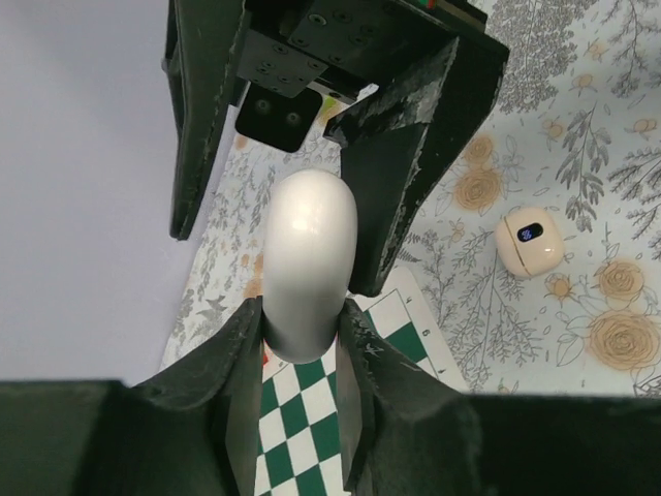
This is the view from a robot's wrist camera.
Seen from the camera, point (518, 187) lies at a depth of 390 millimetres.
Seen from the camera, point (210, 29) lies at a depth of 106 millimetres.
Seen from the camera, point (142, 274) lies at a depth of 664 millimetres.
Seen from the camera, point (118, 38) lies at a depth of 625 millimetres.
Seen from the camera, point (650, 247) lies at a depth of 313 millimetres.
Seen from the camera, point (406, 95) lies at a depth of 147 millimetres.
